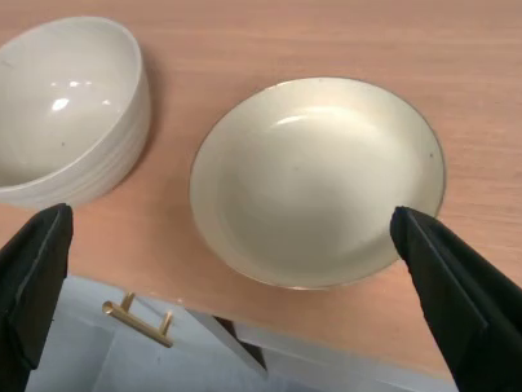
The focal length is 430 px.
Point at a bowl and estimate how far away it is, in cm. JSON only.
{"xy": [322, 155], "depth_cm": 30.4}
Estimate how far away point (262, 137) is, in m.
0.34
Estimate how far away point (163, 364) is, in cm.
107.3
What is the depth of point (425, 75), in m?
0.32
